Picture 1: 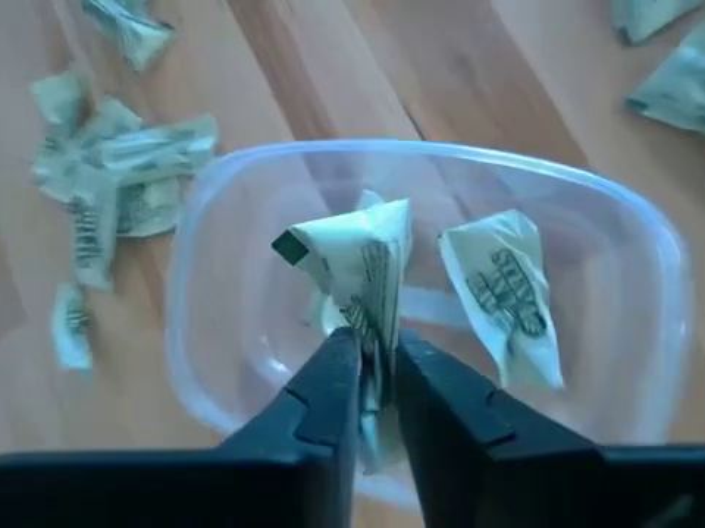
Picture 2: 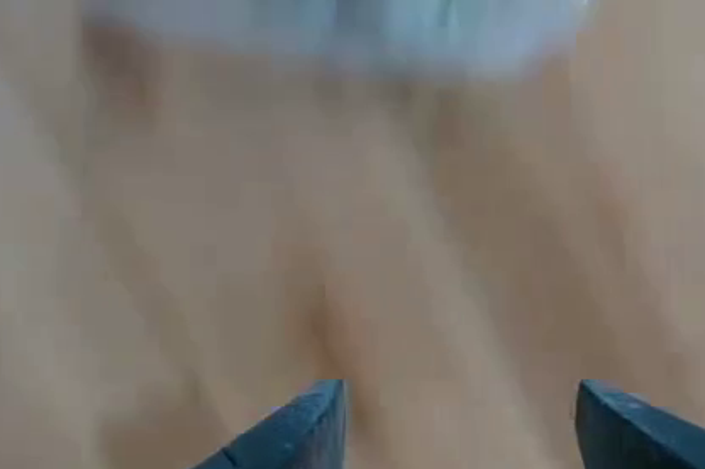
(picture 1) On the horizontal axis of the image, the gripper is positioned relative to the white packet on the left.
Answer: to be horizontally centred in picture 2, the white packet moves left.
